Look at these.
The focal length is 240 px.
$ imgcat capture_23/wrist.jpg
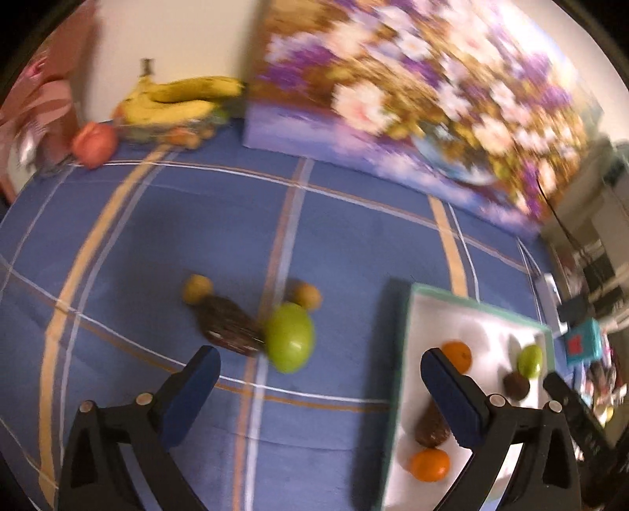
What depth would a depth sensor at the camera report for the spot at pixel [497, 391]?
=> It's roughly 20.3 cm from the lens.
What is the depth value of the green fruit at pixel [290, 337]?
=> Somewhere near 16.4 cm.
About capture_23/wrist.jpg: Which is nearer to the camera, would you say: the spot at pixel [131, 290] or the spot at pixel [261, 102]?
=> The spot at pixel [131, 290], by the look of it.
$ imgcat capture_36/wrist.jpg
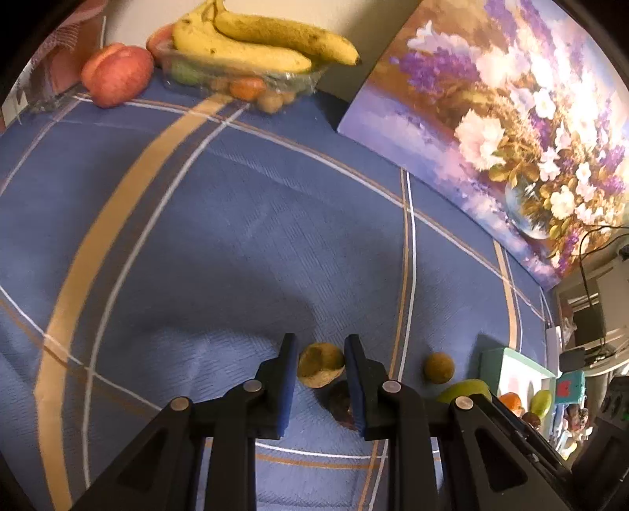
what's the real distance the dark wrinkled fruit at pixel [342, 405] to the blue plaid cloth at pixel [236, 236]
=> Close to 12.1 cm.
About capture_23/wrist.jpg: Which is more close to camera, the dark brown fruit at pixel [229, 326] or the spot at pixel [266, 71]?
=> I'd say the dark brown fruit at pixel [229, 326].
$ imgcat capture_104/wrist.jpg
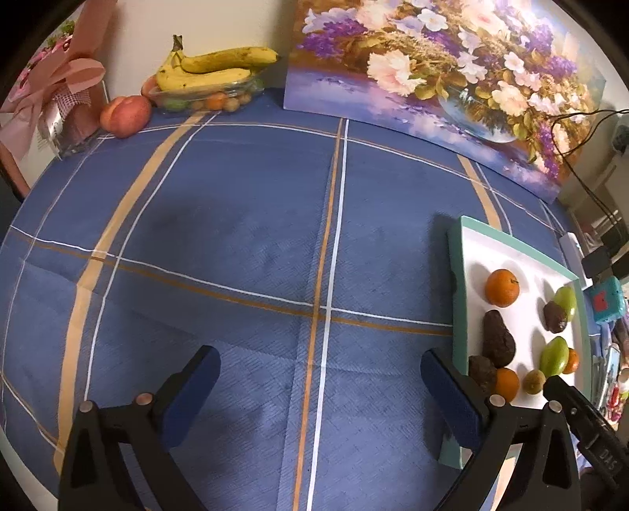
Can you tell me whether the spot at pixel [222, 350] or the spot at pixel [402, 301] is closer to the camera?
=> Looks like the spot at pixel [222, 350].
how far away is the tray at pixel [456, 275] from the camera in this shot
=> Roughly 19.1 cm from the viewpoint.
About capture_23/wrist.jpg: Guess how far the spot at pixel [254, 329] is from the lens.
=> It's about 17.6 cm away.
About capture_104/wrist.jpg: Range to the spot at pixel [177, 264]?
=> 17.6 cm from the camera.
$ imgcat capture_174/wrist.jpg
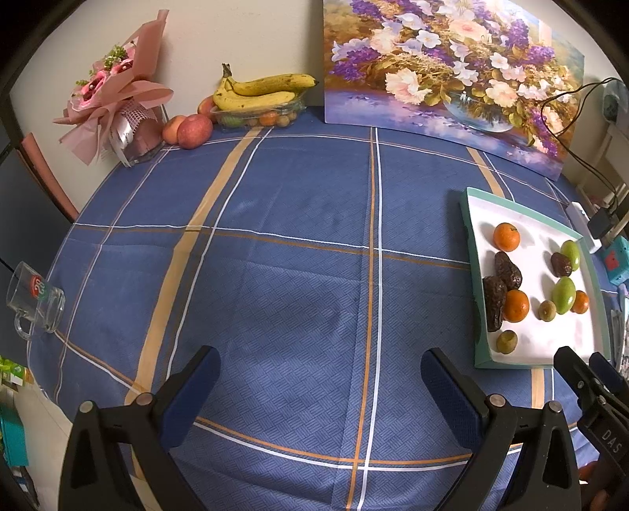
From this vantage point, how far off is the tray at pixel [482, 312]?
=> About 18.7 cm.
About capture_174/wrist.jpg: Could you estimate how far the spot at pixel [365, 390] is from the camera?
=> That's 18.6 cm.
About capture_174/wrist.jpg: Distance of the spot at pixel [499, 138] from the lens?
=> Approximately 32.7 cm.
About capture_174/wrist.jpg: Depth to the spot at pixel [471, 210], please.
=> The spot at pixel [471, 210] sits about 27.6 cm away.
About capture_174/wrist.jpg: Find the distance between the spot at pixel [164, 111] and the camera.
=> 37.6 cm from the camera.
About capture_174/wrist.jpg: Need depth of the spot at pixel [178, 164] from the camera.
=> Its depth is about 36.2 cm.
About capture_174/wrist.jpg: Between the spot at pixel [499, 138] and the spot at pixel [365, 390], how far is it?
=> 52.2 cm or so.
